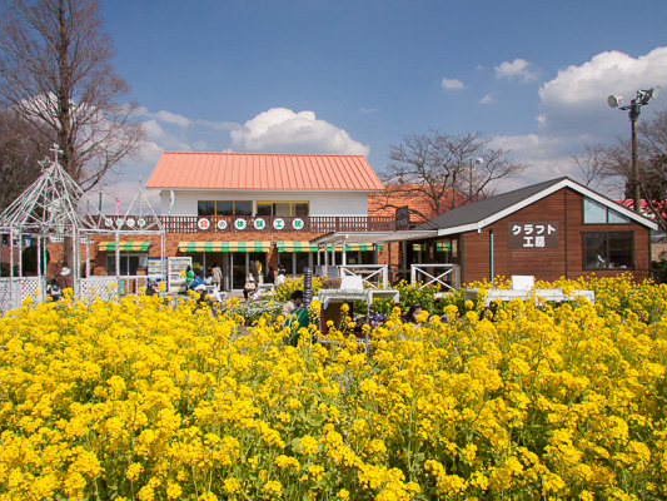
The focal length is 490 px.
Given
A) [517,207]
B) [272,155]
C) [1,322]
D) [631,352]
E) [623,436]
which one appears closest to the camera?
[623,436]

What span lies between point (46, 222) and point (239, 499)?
47.4 ft

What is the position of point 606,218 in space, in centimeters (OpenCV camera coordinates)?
(933, -109, 1664)

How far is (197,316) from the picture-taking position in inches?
223

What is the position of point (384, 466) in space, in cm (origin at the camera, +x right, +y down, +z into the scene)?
(26, 109, 246)

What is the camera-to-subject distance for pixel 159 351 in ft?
11.6

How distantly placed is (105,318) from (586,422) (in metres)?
4.38

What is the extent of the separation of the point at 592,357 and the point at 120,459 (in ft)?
10.7

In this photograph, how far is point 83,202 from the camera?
52.9ft

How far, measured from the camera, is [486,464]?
2.74 metres

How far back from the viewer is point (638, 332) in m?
4.61

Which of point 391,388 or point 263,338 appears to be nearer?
point 391,388

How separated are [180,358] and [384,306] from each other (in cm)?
715

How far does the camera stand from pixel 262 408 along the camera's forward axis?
305 centimetres

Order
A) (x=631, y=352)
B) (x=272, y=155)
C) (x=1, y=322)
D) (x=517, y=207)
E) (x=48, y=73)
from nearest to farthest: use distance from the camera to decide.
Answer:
1. (x=631, y=352)
2. (x=1, y=322)
3. (x=517, y=207)
4. (x=48, y=73)
5. (x=272, y=155)

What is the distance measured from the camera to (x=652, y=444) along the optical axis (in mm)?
2897

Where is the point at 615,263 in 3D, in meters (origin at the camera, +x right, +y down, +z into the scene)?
(9.57, 0.45, 16.54)

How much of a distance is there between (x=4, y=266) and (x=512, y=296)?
1110 inches

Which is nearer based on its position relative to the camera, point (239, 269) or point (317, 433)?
point (317, 433)

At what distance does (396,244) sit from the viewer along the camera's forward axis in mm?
29020

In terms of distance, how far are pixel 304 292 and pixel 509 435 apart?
8.96 m

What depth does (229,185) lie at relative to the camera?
2882cm

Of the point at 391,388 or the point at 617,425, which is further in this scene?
the point at 391,388
